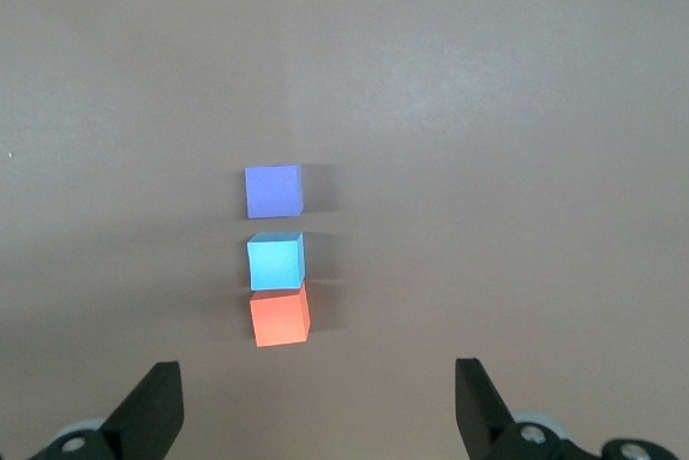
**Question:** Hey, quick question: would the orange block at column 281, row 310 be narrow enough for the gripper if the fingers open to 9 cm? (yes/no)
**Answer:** yes

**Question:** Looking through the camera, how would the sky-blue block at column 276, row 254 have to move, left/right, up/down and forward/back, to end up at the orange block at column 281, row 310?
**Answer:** 0.4 cm to the right, 7.0 cm down, 1.0 cm forward

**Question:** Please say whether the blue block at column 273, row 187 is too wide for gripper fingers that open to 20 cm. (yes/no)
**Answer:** no

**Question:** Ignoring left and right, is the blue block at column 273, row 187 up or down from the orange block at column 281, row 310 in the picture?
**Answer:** up

